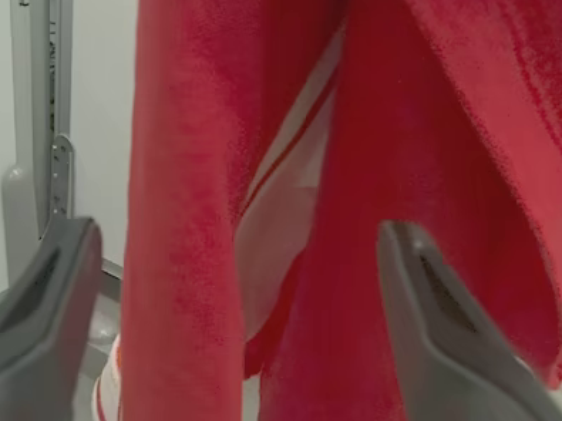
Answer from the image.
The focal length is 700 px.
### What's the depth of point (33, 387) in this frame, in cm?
8.1 cm

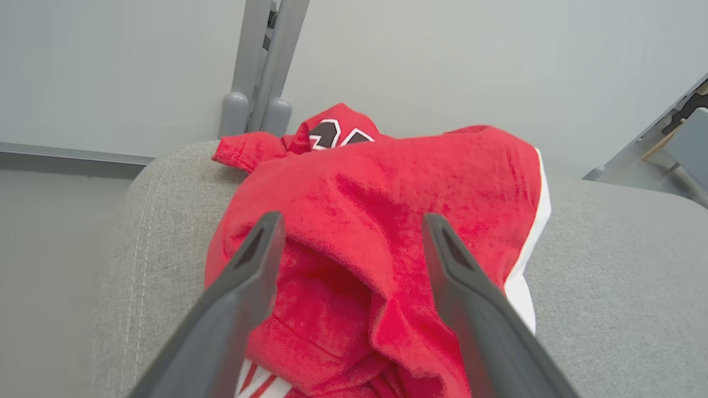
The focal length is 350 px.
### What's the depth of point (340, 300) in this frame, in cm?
15.7 cm

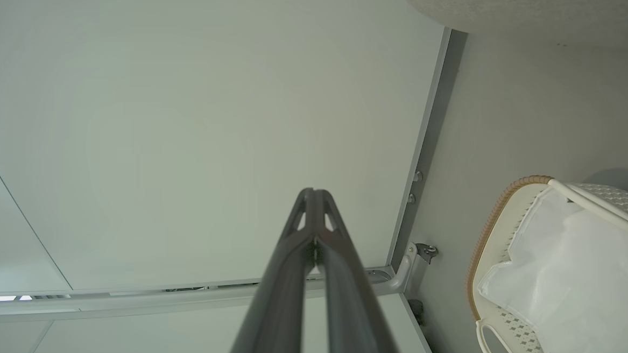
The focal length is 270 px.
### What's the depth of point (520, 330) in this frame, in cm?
44.4 cm

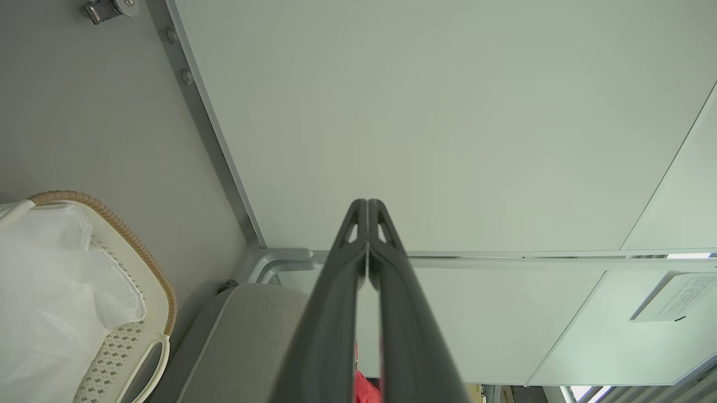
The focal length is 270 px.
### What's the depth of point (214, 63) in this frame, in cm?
61.8 cm

